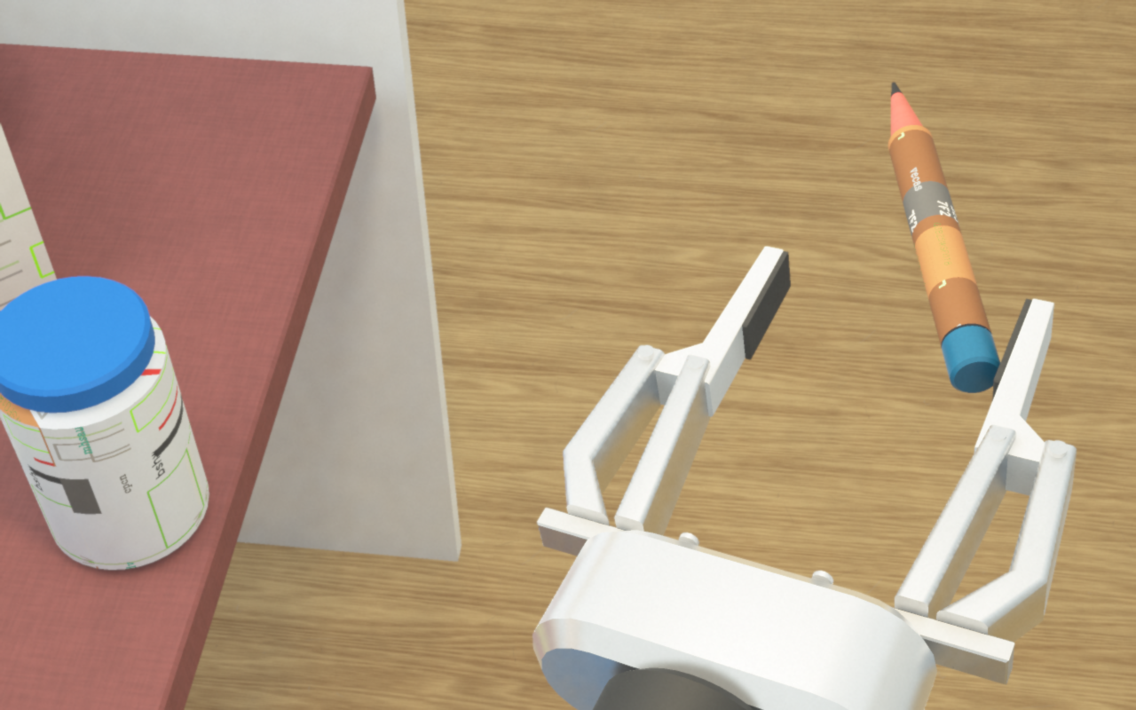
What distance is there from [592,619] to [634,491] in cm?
4.8

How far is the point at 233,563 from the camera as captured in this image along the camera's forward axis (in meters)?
1.534

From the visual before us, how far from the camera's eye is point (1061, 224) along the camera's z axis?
1852 millimetres

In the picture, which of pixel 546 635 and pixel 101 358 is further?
pixel 101 358

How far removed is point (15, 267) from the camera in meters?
0.833

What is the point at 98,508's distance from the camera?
2.342 ft

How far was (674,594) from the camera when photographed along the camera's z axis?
1.171ft

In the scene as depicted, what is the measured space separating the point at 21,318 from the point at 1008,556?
3.628ft

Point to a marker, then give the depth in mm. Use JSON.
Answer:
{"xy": [941, 253], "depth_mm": 445}

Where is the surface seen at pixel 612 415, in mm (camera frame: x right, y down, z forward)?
(12, 16, 416)

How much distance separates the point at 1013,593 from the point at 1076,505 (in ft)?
4.226

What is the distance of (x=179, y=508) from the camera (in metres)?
0.744

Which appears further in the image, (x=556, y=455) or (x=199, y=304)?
(x=556, y=455)

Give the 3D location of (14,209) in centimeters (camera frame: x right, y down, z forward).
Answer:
(-29.1, -7.7, 81.0)

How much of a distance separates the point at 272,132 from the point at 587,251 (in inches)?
34.39

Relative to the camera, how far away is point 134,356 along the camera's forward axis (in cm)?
67.3

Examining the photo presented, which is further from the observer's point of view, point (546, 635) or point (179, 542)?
point (179, 542)

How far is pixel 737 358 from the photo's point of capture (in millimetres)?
440
